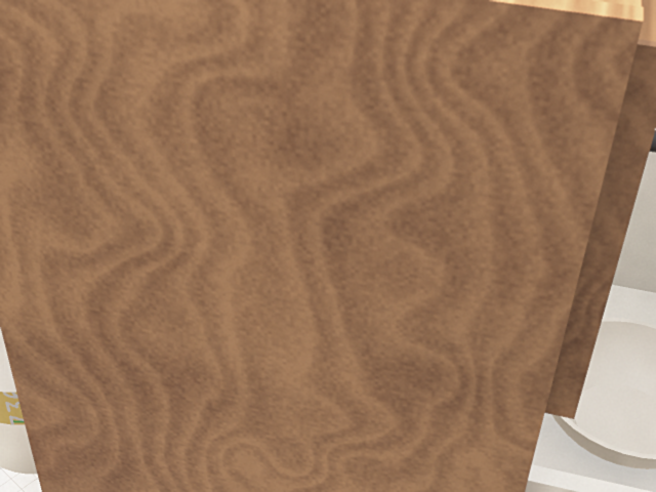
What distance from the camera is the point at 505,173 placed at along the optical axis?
27.1cm

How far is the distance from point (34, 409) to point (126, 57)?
182 millimetres

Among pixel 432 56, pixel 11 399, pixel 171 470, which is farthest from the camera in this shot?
pixel 11 399

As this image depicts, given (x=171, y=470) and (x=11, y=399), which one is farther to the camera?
(x=11, y=399)

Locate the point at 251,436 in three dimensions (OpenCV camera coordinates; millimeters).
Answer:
(-30, 74, 372)

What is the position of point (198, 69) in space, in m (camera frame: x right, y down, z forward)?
(-0.038, -0.051, 0.277)

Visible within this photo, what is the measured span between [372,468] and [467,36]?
18.2 centimetres

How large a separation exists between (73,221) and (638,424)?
0.354 m

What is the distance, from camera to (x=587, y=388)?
560mm

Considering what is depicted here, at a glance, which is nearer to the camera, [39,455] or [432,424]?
[432,424]

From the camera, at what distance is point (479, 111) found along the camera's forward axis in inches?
10.30

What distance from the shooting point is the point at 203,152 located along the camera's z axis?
0.295 meters

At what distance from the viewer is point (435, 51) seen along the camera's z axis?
0.835ft

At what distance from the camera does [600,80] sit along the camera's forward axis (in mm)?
247

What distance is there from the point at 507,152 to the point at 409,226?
40 millimetres

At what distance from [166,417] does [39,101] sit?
5.54 inches

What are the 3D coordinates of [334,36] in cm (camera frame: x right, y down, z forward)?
(0.2, -5.7, 26.0)

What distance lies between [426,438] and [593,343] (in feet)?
0.232

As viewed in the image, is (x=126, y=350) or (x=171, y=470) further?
(x=171, y=470)

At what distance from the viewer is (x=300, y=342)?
0.334m

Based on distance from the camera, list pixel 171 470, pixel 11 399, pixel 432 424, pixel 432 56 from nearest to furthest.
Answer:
pixel 432 56
pixel 432 424
pixel 171 470
pixel 11 399

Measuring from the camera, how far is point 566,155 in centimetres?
26.3

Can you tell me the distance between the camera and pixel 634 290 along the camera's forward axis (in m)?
0.637
